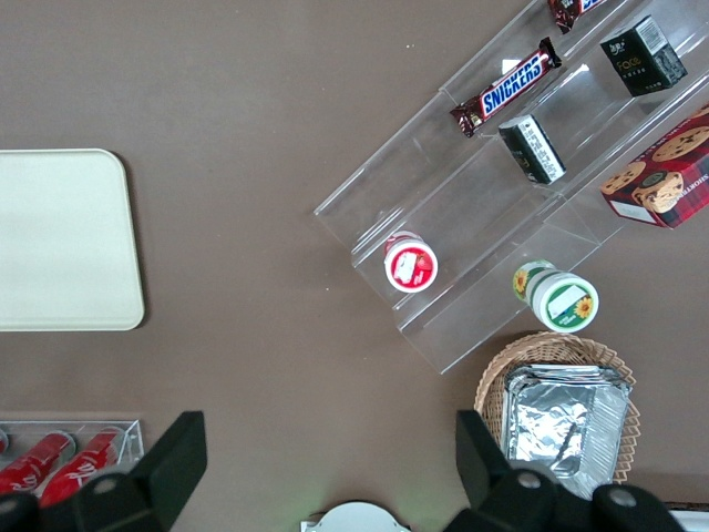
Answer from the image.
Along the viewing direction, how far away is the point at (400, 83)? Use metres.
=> About 0.548 metres.
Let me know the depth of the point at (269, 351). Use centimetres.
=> It's roughly 64.3 centimetres from the lens.
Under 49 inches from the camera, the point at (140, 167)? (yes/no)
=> yes
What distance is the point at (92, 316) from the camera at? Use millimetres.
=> The depth is 630 millimetres.
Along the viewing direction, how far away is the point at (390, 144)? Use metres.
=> The point at (390, 144) sits about 0.562 metres away.
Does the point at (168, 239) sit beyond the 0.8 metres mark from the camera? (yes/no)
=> no
